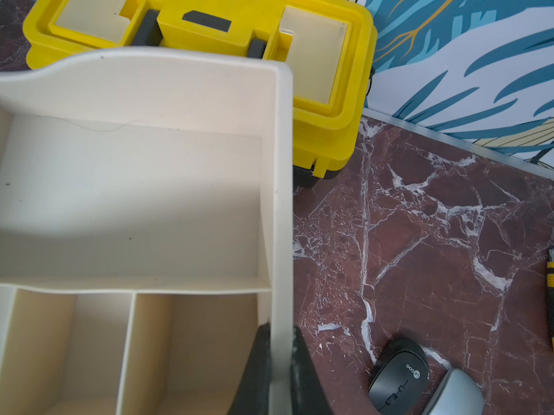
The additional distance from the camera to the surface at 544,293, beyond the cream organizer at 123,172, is 23.1 centimetres.
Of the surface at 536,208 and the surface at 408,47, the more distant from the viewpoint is the surface at 536,208.
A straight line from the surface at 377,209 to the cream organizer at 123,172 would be 36.4 centimetres long.
